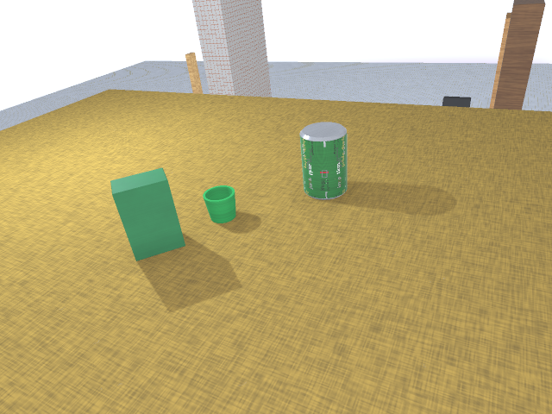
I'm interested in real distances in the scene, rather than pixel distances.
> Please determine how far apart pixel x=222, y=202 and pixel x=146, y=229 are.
12.0 cm.
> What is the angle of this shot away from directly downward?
59°.
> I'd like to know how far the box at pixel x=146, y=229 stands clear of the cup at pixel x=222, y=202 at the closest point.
4.7 cm.
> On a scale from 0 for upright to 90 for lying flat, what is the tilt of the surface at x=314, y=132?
89°.
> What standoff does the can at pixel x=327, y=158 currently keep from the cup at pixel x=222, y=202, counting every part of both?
11.8 cm.
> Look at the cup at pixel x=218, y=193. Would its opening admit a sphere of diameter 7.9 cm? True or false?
False.
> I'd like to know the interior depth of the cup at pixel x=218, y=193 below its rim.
3.7 cm.
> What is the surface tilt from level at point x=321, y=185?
90°.
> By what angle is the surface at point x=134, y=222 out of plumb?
0°.
